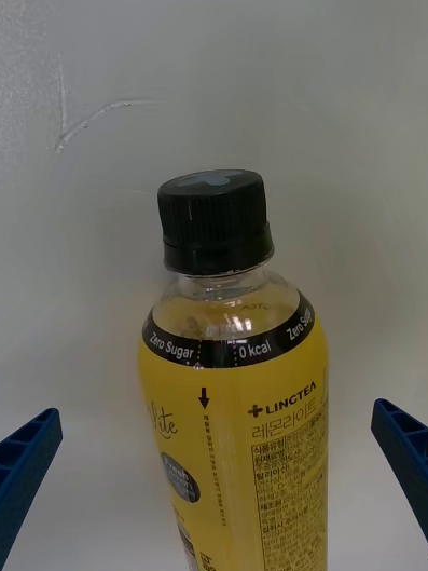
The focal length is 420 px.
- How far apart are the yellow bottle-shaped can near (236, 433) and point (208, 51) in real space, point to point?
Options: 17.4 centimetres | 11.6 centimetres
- 11.6 centimetres
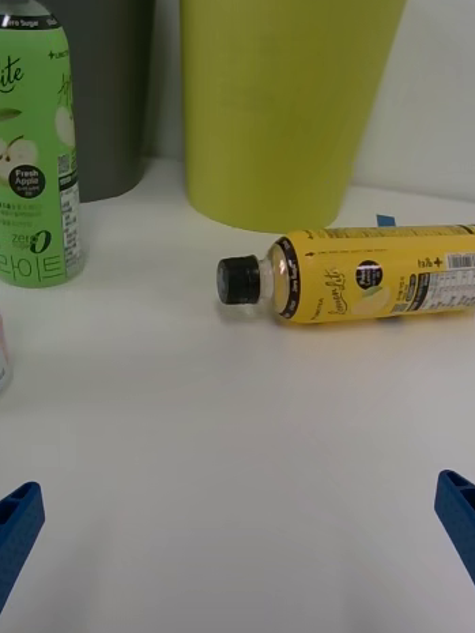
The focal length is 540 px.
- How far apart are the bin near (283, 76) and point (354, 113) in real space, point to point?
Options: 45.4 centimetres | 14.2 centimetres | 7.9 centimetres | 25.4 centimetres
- 7.9 centimetres
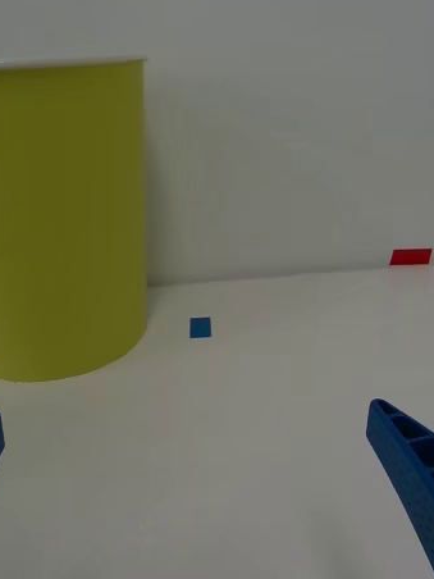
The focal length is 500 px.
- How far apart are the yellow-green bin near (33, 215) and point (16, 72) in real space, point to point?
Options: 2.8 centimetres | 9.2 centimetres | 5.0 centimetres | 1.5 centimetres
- 9.2 centimetres
